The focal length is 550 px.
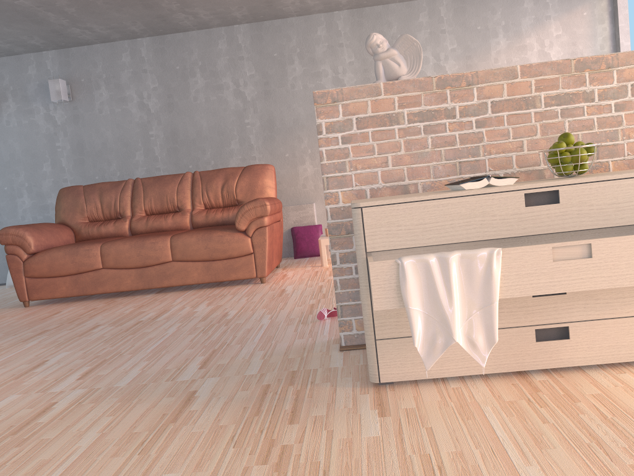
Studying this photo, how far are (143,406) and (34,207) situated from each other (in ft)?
16.4

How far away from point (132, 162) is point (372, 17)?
2.97 metres

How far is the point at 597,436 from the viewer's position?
1.33m

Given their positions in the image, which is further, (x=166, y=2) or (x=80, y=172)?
(x=80, y=172)

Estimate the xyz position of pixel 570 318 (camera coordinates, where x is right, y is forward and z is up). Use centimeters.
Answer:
(80, 174, -25)

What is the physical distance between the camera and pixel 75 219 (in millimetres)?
4971

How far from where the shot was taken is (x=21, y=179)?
19.9 feet

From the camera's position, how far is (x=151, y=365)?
2.36 meters

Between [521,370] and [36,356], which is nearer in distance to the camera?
[521,370]

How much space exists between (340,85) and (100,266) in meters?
3.02

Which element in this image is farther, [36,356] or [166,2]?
[166,2]

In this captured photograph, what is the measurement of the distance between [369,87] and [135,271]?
2.79 meters

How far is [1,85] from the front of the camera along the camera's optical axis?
597 centimetres

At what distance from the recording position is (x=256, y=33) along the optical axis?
5.74 meters

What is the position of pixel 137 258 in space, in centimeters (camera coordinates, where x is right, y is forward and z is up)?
(-139, 423, -16)

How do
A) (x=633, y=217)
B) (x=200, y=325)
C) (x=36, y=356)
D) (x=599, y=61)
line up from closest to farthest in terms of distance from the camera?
(x=633, y=217) → (x=599, y=61) → (x=36, y=356) → (x=200, y=325)

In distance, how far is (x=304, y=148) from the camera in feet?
19.1

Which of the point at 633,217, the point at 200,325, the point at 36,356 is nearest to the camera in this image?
the point at 633,217

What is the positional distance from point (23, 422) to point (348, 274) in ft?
4.19

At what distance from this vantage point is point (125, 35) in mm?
5685

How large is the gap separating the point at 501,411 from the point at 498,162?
1.01 metres

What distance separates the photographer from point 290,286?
3.96 m

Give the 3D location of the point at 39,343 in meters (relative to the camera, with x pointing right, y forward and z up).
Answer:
(-1.53, 3.03, -0.58)
